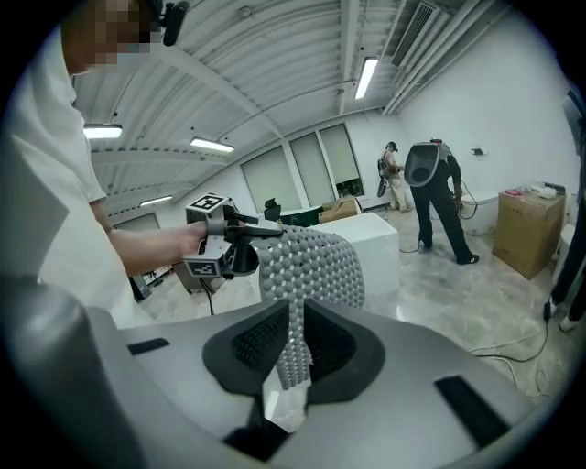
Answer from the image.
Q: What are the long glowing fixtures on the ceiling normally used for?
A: They are used to light up the room.
Q: Which one is deeper in the image, the spot at [320, 189] or the spot at [177, 153]?
A: The spot at [320, 189].
Q: Which has the larger depth value, the point @ [312, 261] or the spot at [257, 153]?
A: The spot at [257, 153].
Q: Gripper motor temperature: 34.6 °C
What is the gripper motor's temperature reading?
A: 34.6 °C
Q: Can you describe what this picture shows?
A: A fisheye view past a gripper's jaws shows a grey woven object, with a person in a white shirt holding another gripper device beside it and other people standing farther back in the room.
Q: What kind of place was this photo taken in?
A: A large white indoor room
